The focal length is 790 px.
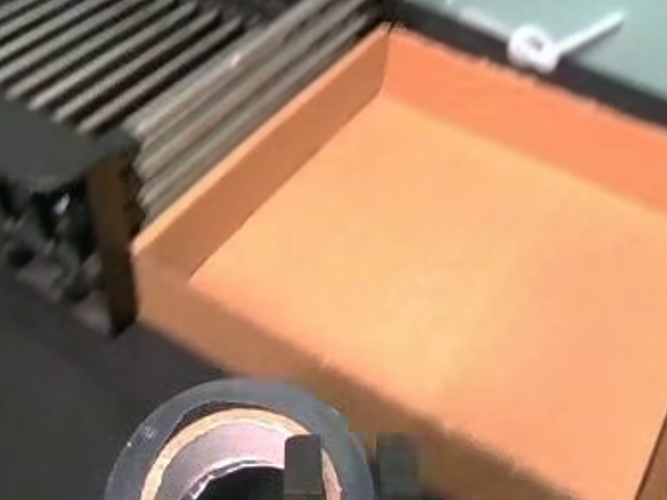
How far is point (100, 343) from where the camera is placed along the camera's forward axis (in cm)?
30.2

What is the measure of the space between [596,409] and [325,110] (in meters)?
0.183

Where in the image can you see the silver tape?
(180, 479)

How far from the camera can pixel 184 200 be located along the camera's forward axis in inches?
11.93

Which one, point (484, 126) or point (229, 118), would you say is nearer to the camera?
point (229, 118)

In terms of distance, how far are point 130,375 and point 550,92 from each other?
235mm

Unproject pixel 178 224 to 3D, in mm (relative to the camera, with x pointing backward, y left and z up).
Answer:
(-301, 60, 10)

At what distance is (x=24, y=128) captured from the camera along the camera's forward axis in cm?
25.0

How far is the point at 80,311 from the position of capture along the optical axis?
306 millimetres

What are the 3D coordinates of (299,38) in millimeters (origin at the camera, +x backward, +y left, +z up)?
(-352, 15, 96)

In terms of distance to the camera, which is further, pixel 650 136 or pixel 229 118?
pixel 650 136

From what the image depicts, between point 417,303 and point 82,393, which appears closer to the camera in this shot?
point 82,393

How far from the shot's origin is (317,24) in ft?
1.190

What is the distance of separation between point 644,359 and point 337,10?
208 mm

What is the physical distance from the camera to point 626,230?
0.370 metres

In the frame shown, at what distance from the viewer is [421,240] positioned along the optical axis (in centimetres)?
35.4

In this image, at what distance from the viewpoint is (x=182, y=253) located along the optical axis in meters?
0.314

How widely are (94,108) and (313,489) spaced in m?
0.290
